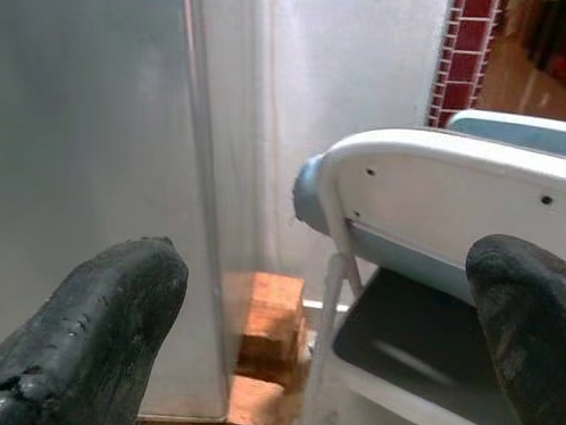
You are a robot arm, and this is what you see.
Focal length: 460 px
**Question:** What's the distance to the point at (x=347, y=316) from the camera position?
A) 69 centimetres
B) 45 centimetres
**Answer:** A) 69 centimetres

**Question:** What depth does the camera see the point at (x=279, y=283) at?
A) 218 centimetres
B) 106 centimetres
C) 51 centimetres
D) 25 centimetres
**Answer:** B) 106 centimetres

**Question:** From where this photo was taken, how far away is the point at (x=481, y=261)?
A) 14 centimetres
B) 9 centimetres
**Answer:** B) 9 centimetres

**Question:** Compute the norm of the vector from the point at (x=526, y=314) to the point at (x=481, y=261). No need to be exact.
**Answer:** 2 centimetres

